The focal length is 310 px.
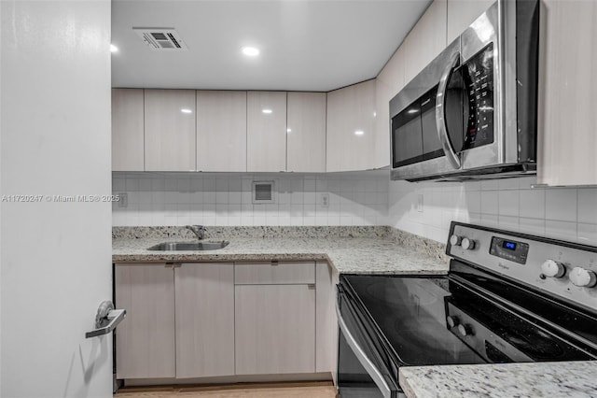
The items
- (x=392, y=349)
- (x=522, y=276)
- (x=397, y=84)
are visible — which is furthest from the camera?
(x=397, y=84)

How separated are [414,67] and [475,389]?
127cm

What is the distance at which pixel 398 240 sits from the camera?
92.4 inches

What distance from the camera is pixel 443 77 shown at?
0.90 meters

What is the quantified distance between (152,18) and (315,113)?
1.26 meters

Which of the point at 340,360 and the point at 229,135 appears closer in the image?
the point at 340,360

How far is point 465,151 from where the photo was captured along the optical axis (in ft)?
2.87

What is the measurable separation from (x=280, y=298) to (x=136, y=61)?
5.54 ft

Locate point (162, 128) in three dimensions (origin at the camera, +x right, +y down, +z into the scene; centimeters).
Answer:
(-101, -52, 231)

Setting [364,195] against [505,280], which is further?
[364,195]

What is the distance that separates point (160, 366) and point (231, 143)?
1576 millimetres

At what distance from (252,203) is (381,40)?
1597mm

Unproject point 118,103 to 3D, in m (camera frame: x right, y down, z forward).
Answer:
(-1.32, -0.70, 2.29)

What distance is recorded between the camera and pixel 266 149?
7.73 ft

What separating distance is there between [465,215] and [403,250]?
0.64m

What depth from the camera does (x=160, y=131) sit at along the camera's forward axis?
2.31 m

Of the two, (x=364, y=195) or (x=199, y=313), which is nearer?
(x=199, y=313)

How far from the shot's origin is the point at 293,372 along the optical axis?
2035mm

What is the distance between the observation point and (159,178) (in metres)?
2.63

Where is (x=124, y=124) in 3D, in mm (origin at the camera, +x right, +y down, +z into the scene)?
(-1283, -547, 2297)

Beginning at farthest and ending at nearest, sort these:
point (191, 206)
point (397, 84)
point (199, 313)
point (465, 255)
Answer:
point (191, 206), point (199, 313), point (397, 84), point (465, 255)

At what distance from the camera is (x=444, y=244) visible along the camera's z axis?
1659 mm

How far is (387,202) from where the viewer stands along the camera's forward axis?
2686mm
